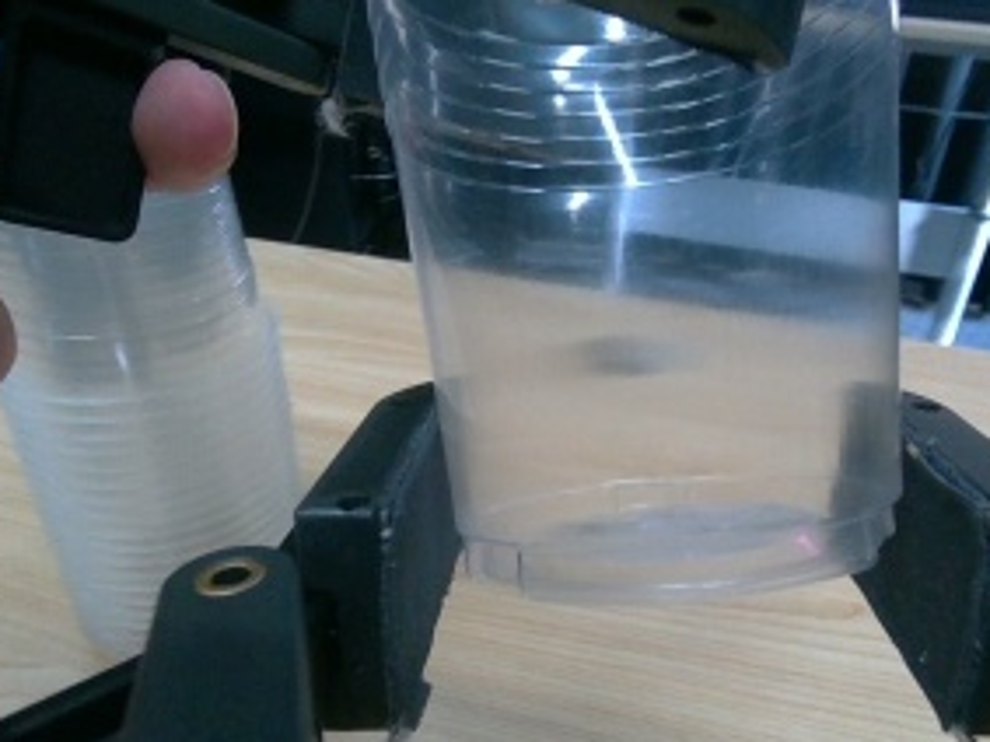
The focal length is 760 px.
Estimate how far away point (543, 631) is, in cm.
24.7
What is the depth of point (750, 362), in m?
0.079
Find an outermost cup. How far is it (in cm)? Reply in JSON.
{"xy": [652, 187], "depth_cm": 7.5}
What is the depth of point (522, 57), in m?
0.074
